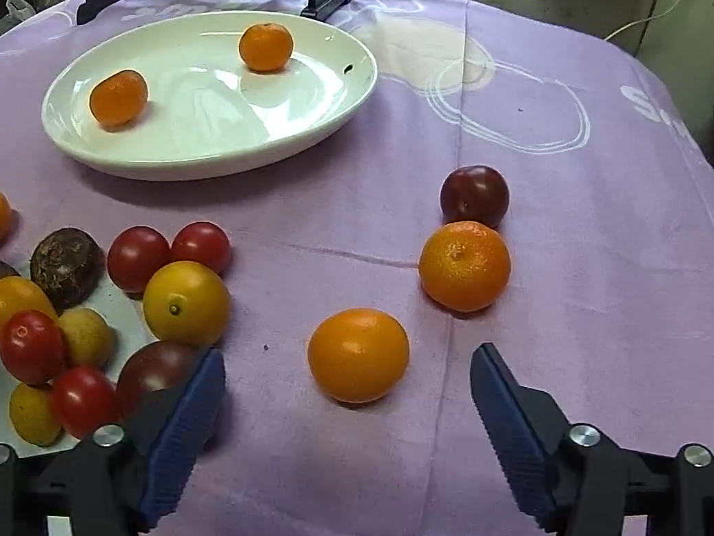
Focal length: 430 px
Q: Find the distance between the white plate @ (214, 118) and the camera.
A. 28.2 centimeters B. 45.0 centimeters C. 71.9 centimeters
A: A
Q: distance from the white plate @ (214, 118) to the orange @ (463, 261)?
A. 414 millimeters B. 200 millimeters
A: B
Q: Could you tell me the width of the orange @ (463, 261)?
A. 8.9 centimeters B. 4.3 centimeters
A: B
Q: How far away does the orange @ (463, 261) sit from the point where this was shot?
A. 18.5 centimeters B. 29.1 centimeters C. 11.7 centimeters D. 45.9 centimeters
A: A
